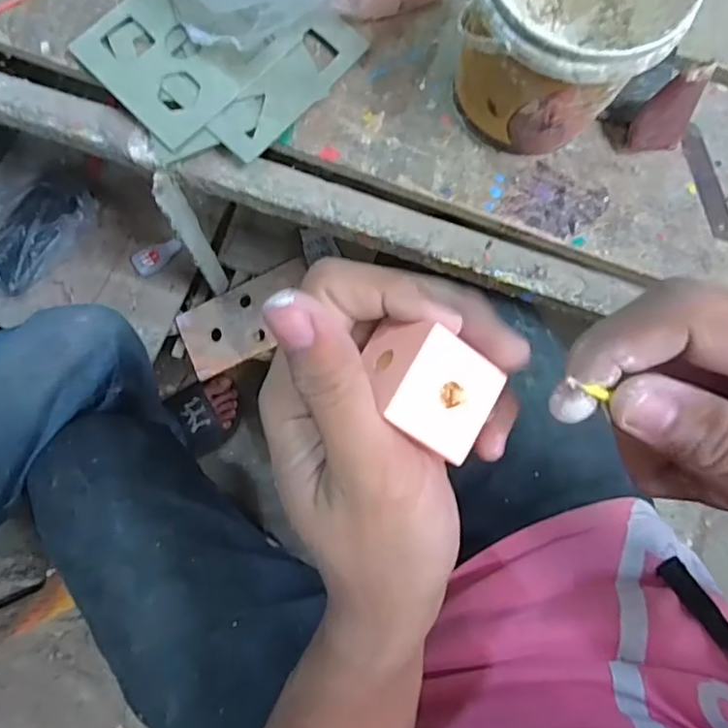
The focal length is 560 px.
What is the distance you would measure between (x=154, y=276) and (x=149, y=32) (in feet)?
1.169

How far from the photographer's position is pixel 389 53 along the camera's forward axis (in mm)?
428

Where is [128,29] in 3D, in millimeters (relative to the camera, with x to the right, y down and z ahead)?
(-184, -262, 409)

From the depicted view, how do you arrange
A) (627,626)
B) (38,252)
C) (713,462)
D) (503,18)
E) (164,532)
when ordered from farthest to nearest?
1. (38,252)
2. (164,532)
3. (627,626)
4. (503,18)
5. (713,462)

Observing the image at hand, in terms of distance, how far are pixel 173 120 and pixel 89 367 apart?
0.764 feet

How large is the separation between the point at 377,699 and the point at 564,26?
16.69 inches

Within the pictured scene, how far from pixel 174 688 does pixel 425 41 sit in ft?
1.676

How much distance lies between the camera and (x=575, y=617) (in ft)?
1.238

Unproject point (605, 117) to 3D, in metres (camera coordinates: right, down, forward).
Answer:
(0.186, -0.191, 0.434)

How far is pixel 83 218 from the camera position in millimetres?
696

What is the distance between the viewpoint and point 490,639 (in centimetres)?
36.8

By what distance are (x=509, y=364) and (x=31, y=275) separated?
709 mm

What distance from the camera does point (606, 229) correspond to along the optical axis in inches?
16.53

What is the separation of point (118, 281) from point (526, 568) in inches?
23.06

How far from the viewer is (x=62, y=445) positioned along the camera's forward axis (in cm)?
45.0

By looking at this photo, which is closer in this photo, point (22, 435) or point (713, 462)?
point (713, 462)

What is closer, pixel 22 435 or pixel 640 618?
pixel 640 618

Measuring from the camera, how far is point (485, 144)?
423 mm

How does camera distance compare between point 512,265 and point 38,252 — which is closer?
point 512,265

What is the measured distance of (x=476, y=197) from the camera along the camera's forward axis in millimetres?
419

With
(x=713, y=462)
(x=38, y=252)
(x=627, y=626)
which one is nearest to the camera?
(x=713, y=462)

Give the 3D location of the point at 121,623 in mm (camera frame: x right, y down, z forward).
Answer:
(-173, 184, 401)

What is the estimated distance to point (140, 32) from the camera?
16.15 inches
